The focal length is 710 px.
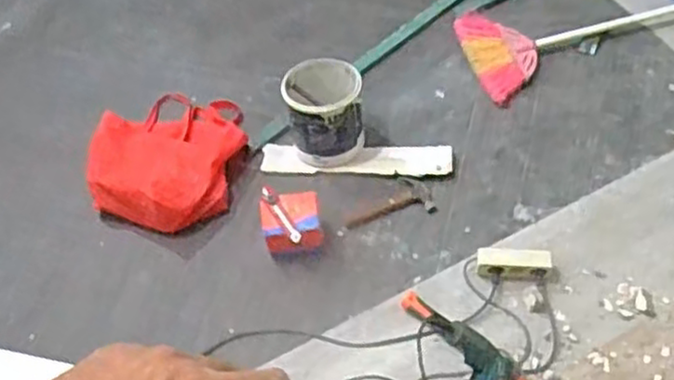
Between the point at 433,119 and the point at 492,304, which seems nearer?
the point at 492,304

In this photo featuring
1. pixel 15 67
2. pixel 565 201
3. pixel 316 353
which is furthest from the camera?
pixel 15 67

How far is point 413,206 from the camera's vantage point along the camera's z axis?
1665mm

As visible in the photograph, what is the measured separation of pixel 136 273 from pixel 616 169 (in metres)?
1.168

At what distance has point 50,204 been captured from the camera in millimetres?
1754

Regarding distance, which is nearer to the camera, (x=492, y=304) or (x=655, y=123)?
(x=492, y=304)

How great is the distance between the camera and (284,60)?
6.761 feet

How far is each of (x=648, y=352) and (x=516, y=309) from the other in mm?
267

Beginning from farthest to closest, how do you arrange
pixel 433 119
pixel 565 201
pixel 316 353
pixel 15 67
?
pixel 15 67 → pixel 433 119 → pixel 565 201 → pixel 316 353

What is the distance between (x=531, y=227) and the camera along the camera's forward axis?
5.299 ft

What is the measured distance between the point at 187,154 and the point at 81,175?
10.70 inches

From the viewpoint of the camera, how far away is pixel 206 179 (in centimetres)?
162.3

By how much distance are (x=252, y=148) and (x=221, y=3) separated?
26.22 inches

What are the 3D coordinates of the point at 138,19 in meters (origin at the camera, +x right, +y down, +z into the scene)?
(-0.620, -0.533, 2.229)

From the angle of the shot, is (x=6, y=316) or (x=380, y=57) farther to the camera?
(x=380, y=57)

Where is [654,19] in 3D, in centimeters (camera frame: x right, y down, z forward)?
(84.0, -45.1, 188.7)

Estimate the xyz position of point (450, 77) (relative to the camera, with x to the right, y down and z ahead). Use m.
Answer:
(0.300, -0.298, 1.896)

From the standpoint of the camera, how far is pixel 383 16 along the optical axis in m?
2.090

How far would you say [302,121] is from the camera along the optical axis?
173.5 cm

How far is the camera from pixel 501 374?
1342mm

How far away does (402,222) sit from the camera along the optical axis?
1.641m

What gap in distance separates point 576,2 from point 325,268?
3.521ft

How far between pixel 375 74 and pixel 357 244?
0.541 metres
